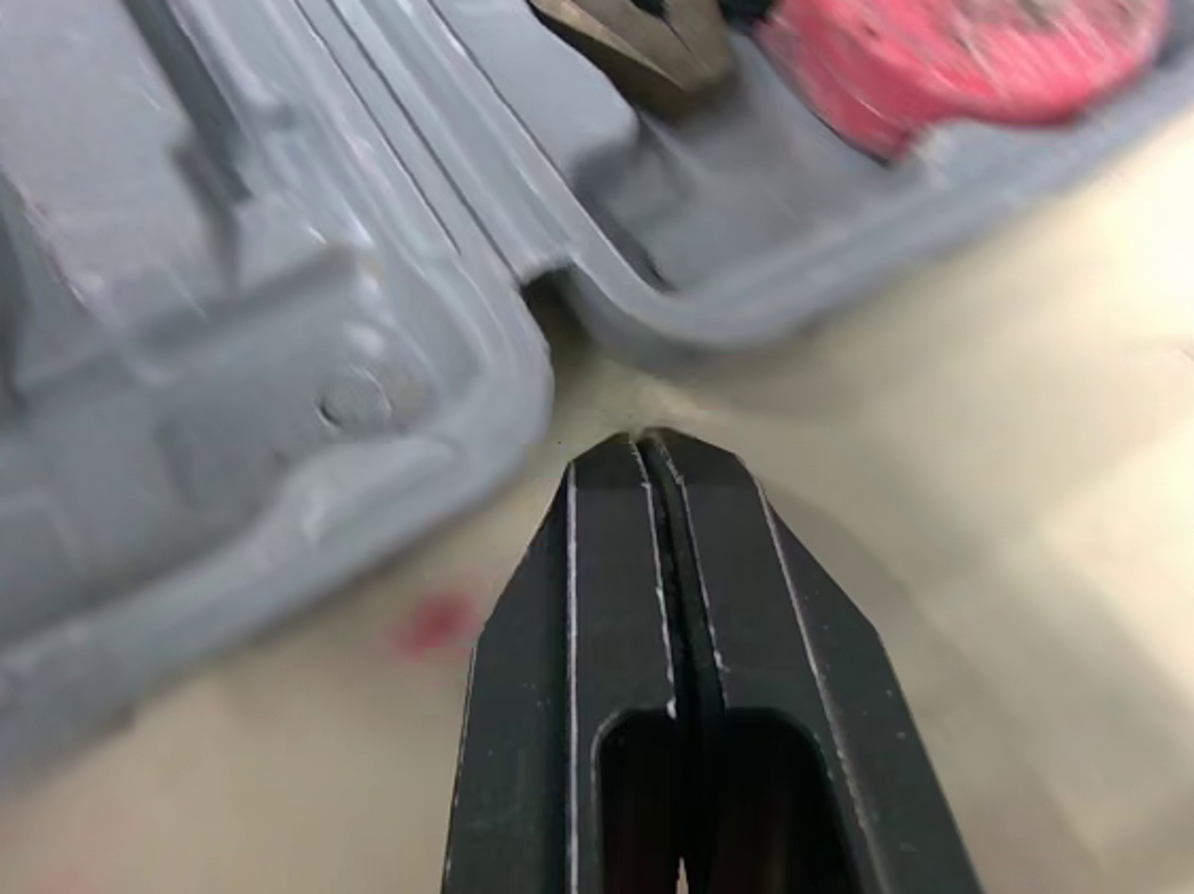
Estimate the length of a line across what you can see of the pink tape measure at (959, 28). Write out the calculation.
Real size ≈ 5.8 cm
Edges: (757, 28), (1165, 28)
Apparent size = 1165 - 757 = 408 px
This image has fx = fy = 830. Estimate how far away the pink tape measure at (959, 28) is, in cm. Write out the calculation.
Distance from the camera = focal length · real size / apparent size = 830 · 5.8 / 408 = 11.8 cm
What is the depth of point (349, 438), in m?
0.10
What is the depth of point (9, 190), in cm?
9.6
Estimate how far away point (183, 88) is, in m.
0.11
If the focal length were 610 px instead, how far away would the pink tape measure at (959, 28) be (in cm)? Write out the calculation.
Distance from the camera = focal length · real size / apparent size = 610 · 5.8 / 408 = 8.7 cm
